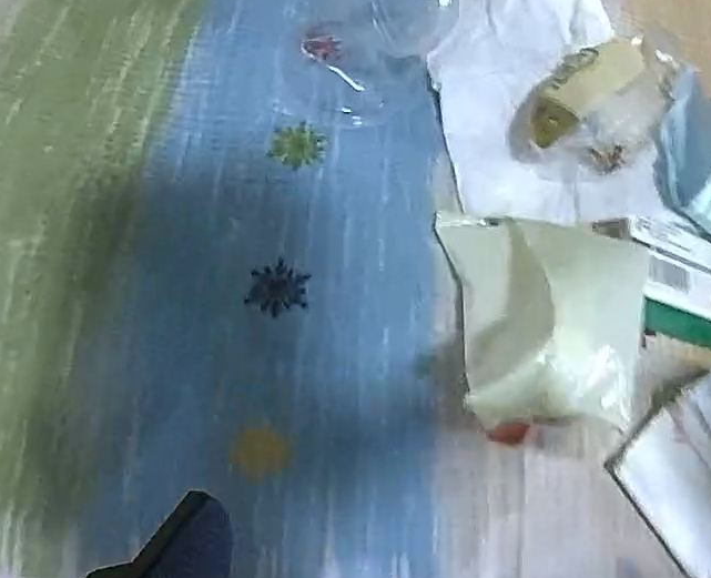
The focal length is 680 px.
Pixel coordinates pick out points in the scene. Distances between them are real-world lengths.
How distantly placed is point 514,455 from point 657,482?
0.060 metres

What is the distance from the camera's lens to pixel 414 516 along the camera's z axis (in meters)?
0.216

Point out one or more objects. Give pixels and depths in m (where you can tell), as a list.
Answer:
- flat transparent film (373, 37)
- white sheet (506, 81): 0.276 m

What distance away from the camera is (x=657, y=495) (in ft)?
0.757

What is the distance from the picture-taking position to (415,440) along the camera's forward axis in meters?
0.226

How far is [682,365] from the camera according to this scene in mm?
259

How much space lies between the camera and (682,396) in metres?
0.248

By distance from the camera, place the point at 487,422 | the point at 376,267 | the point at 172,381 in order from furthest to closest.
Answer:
the point at 376,267 → the point at 172,381 → the point at 487,422

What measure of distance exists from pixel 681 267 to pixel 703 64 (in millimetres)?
178

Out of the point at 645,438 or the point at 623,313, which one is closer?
the point at 623,313

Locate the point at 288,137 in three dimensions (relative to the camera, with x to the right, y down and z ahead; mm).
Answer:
(-28, -60, 267)

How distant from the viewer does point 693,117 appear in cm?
26.1

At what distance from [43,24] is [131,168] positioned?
93 mm

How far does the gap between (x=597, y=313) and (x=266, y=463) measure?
0.116 meters

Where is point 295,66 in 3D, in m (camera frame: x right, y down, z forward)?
(-0.028, -0.095, 0.283)

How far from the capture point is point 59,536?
0.634 ft

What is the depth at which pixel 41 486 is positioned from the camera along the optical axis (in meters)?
0.198
